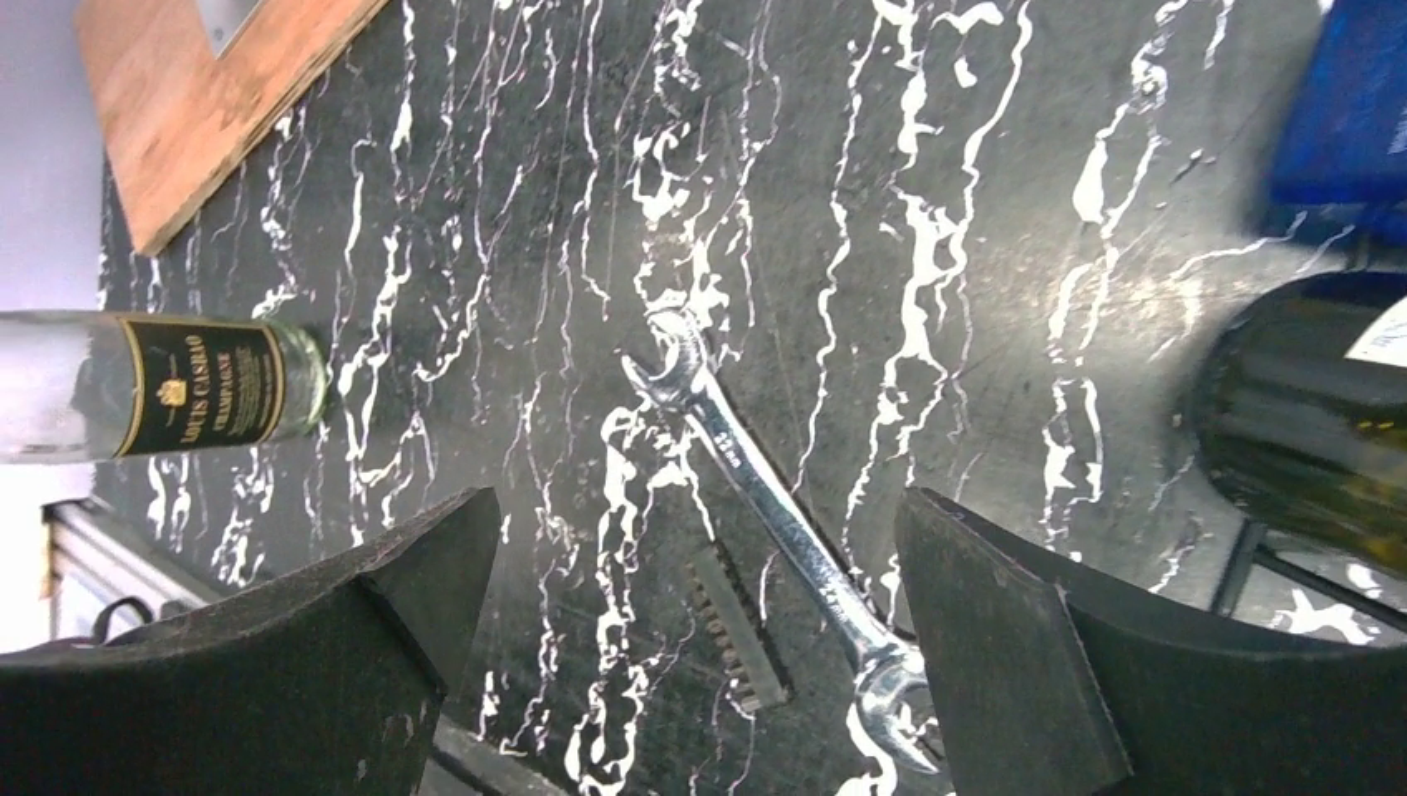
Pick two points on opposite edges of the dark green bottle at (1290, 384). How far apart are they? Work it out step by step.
Actual size ≈ 6.8 cm
Edges: (1290, 282), (1290, 534)
Size in the image = 534 - 282 = 252 px
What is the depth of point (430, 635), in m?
0.111
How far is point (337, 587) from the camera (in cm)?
8.8
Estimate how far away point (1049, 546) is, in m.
0.266
